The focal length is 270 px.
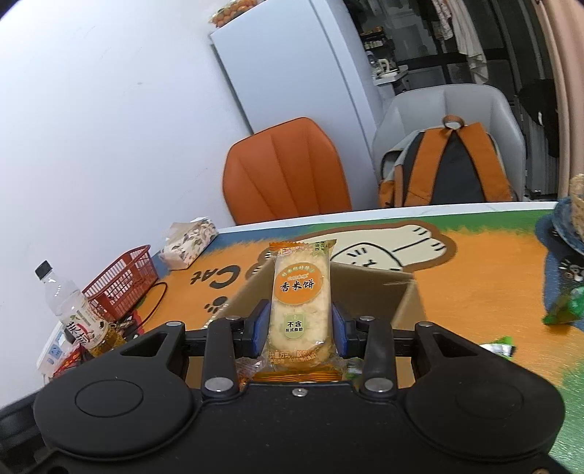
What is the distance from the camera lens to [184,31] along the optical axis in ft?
2.726

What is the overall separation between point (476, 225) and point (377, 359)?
0.382 m

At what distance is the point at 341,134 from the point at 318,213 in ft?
1.092

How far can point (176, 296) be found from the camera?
0.506 metres

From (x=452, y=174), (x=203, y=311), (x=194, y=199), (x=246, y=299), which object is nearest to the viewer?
(x=246, y=299)

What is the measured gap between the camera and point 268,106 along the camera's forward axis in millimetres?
1050

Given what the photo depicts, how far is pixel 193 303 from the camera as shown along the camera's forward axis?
46.1 centimetres

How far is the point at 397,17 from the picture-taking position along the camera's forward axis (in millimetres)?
2142

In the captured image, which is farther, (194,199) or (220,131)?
(220,131)

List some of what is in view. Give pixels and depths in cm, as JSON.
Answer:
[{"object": "orange-wrapped rice cracker packet", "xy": [299, 302], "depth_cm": 12.7}, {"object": "brown cardboard box", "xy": [379, 291], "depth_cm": 22.1}]

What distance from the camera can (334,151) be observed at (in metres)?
0.949

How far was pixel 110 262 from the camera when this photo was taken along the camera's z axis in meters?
0.667

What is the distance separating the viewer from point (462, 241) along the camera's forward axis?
0.340 metres

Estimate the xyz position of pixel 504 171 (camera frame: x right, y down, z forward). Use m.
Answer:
(0.505, -0.172, 0.517)

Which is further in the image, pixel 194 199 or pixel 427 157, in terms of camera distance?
pixel 194 199

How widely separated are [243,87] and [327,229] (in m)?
0.879

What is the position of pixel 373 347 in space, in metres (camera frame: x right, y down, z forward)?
(0.022, 0.032, 0.076)

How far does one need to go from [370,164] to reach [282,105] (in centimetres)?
43.6
